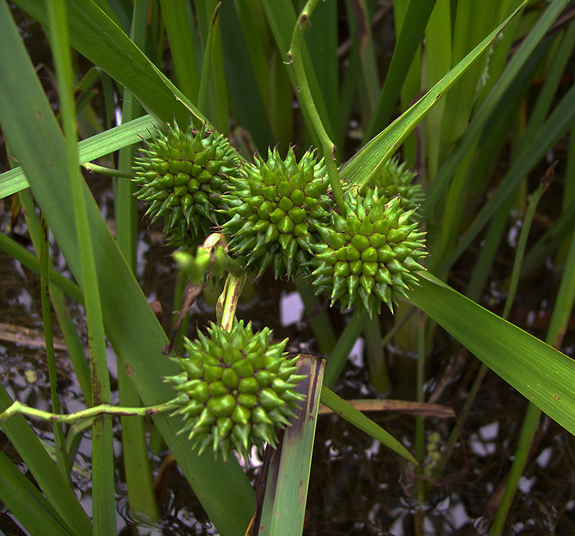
<question>Looking at the picture, what's the actual width of the green bur at pixel (235,389)? No need to be exact.</question>
<answer>I'd say 23 millimetres.</answer>
<question>farther from camera: the green bur at pixel (235,389) or the green stem at pixel (51,345)?</question>
<answer>The green stem.</answer>
